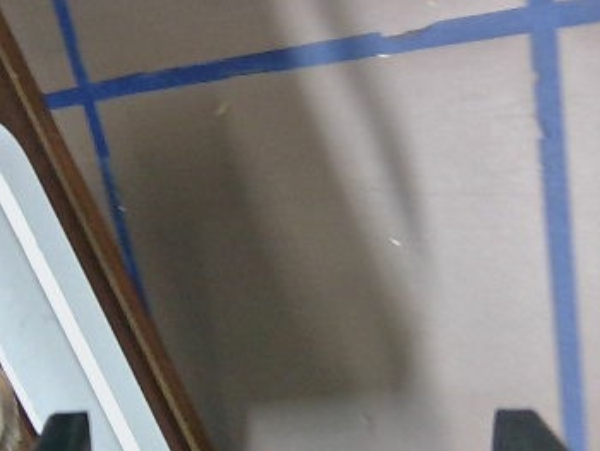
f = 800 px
[INFO] point (100, 12) or point (98, 338) farther away: point (100, 12)
[INFO] point (318, 14) camera range: 38.0 centimetres
[INFO] point (319, 170) depth: 40.5 centimetres
[INFO] point (50, 24) z distance from camera: 41.7 centimetres
